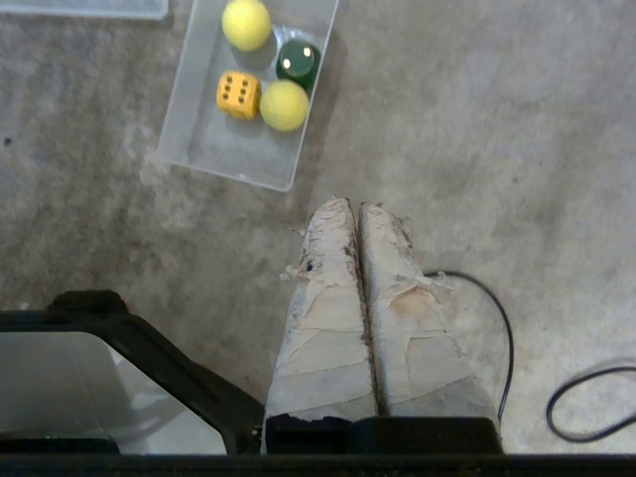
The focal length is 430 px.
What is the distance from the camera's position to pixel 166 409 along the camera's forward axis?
1.248 feet

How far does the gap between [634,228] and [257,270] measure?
54.2 centimetres

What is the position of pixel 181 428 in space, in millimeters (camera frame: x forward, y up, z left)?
(384, -173, 124)

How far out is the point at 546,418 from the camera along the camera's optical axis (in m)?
0.610

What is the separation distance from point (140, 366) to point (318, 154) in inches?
14.51

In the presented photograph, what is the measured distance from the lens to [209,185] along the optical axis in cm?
62.1

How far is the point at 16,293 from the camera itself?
635 mm

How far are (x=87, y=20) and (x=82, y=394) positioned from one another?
1.757ft

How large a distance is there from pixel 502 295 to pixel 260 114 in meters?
0.433

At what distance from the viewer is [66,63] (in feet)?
2.046

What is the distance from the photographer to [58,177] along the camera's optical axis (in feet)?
2.061

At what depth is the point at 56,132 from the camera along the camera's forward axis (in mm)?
627

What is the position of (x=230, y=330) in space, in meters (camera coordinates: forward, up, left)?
(0.624, -0.136, 0.128)

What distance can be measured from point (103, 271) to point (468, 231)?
0.538m

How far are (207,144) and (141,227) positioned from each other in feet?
0.514

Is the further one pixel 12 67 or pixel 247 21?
pixel 12 67

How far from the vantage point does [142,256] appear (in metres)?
0.627

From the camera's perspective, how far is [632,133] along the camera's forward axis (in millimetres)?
598

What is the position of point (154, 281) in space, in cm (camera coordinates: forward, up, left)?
(62.7, -6.4, 24.2)
